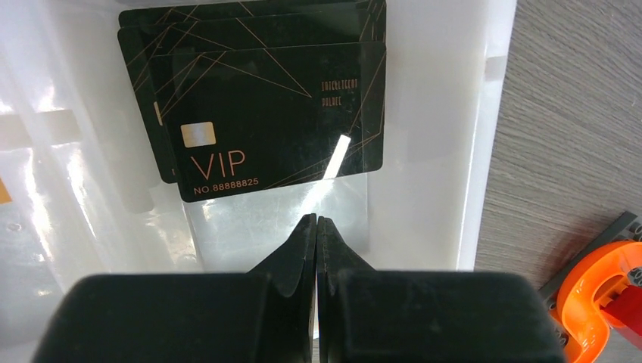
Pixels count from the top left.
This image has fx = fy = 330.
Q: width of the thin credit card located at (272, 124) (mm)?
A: I'd say 52 mm.
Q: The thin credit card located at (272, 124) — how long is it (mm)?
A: Probably 83 mm.
